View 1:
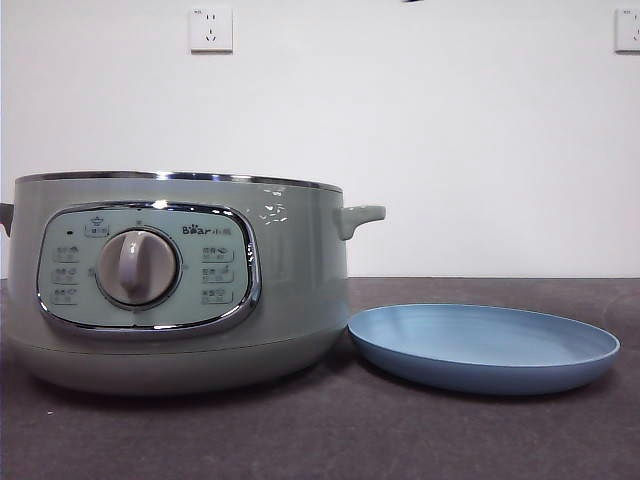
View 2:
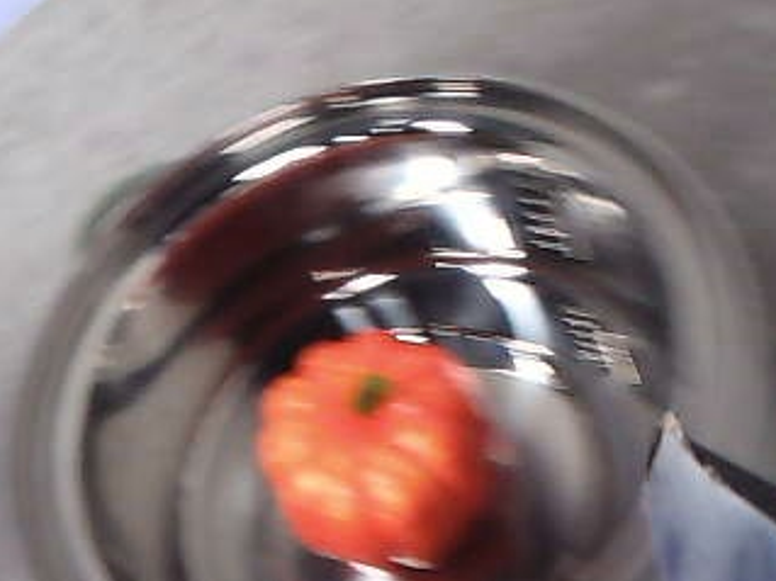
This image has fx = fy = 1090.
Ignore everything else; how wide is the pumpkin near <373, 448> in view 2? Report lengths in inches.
2.9
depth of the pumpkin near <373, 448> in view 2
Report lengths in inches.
13.8
